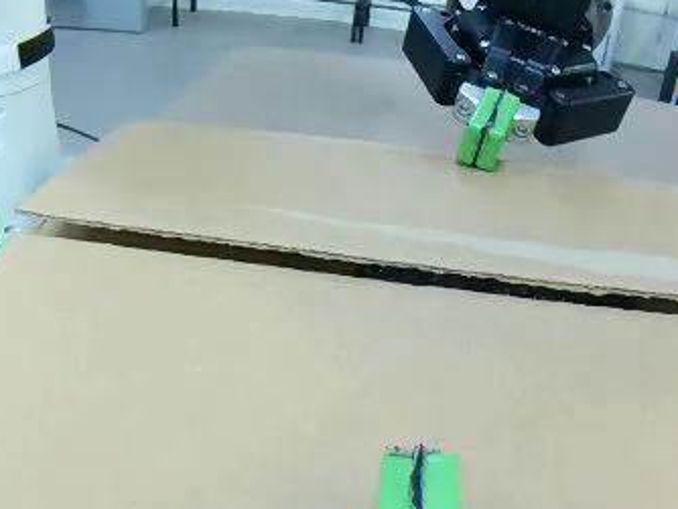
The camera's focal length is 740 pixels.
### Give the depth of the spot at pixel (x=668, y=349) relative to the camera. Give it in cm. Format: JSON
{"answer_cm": 21.4}

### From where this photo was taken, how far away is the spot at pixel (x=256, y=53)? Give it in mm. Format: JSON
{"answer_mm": 772}

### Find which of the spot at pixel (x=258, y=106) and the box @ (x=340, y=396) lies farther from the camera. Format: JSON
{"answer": "spot at pixel (x=258, y=106)"}

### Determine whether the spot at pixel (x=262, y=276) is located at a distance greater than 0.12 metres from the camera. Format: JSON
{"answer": true}

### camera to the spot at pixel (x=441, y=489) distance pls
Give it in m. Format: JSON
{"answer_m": 0.125}

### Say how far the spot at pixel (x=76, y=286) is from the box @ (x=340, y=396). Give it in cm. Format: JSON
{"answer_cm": 9.2}

